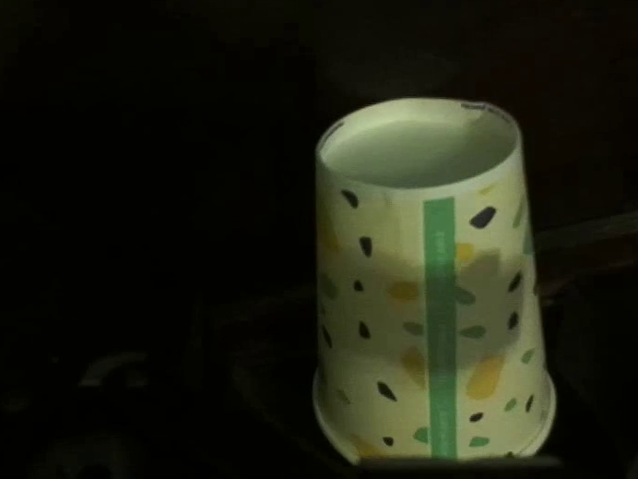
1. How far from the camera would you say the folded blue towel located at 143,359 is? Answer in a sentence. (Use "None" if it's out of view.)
None
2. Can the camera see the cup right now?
Yes.
